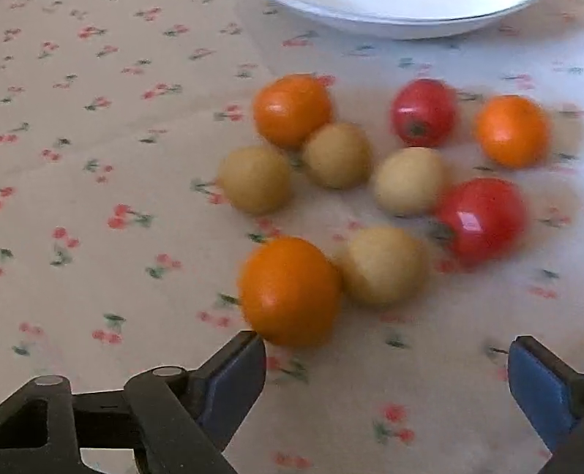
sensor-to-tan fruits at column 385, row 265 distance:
17 centimetres.
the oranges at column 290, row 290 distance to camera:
17 centimetres.
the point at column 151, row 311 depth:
19 centimetres.
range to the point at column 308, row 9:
24 centimetres.
